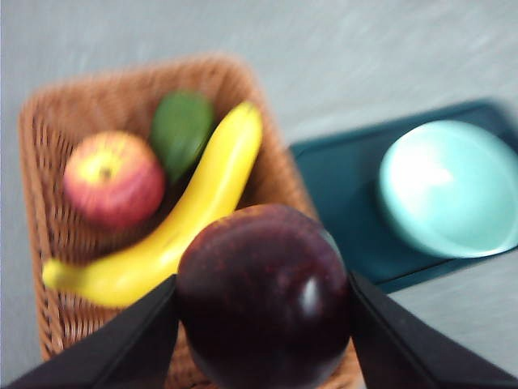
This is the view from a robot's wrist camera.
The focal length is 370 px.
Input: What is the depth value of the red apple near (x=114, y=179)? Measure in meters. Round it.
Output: 0.26 meters
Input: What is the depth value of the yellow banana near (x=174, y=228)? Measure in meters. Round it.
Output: 0.28 meters
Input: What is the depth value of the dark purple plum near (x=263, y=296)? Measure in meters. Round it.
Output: 0.09 meters
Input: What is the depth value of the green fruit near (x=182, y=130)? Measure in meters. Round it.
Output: 0.30 meters
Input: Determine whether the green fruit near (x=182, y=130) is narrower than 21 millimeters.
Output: No
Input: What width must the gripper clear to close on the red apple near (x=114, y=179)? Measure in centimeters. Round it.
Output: 7 centimeters
